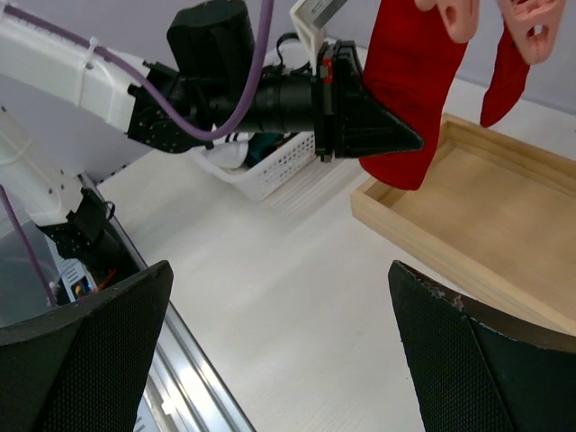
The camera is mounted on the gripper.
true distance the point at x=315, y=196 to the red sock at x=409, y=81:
31 cm
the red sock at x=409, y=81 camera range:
31 cm
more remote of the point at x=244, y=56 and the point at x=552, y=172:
the point at x=552, y=172
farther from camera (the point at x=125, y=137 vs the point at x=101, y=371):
the point at x=125, y=137
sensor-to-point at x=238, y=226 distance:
60 cm
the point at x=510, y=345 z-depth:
7 cm
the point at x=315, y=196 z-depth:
61 cm
